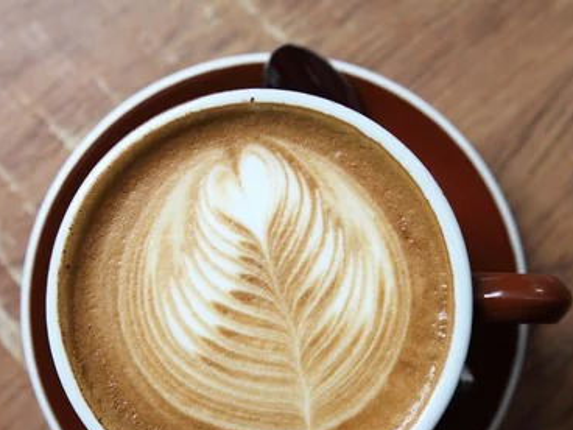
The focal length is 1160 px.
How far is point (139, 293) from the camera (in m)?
0.29
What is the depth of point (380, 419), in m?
0.29
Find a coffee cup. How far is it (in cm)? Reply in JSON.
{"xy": [458, 318], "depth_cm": 27.9}
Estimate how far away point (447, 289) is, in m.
0.28
